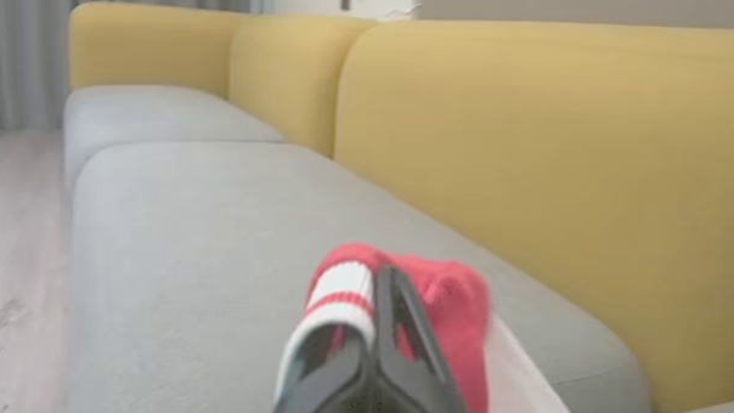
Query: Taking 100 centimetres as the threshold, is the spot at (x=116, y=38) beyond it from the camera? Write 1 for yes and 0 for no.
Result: 1
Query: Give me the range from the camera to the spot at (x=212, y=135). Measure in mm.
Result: About 1499 millimetres.
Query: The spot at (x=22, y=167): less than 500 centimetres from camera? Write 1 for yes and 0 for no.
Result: 1
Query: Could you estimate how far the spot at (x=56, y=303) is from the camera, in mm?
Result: 1314 millimetres or so.
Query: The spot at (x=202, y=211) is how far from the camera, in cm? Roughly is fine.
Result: It's 86 centimetres away.
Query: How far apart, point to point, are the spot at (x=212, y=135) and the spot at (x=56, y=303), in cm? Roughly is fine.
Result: Close to 53 centimetres.
